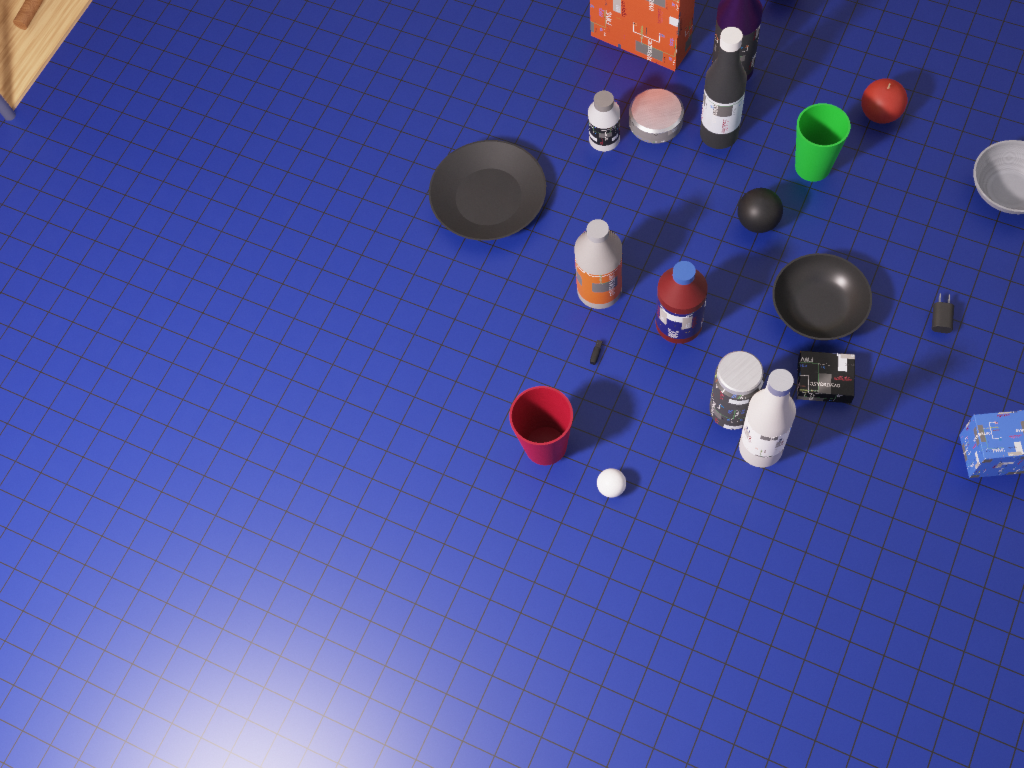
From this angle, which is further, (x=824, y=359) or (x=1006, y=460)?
(x=824, y=359)

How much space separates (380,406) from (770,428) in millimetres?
563

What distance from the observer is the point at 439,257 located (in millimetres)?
1863

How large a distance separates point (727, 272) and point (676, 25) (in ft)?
1.287

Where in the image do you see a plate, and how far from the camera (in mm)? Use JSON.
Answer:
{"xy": [487, 190], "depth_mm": 1900}

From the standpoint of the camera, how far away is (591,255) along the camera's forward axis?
1.686 m

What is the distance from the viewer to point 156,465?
1.762 m

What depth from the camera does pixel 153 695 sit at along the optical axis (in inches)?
64.11

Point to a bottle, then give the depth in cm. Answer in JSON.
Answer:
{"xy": [681, 303], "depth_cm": 166.9}

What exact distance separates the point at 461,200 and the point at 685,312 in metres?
0.426

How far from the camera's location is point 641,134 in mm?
1901

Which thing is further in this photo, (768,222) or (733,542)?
(768,222)

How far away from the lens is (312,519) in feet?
5.610

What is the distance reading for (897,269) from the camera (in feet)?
5.881

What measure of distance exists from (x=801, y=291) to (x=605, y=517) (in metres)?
0.448

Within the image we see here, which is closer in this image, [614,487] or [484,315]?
[614,487]

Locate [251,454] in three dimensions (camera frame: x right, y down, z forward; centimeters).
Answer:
(-37.5, 10.1, 175.7)

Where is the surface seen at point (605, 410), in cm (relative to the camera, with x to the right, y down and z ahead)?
(13.3, 3.8, 174.0)

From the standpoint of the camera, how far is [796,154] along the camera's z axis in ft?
6.023
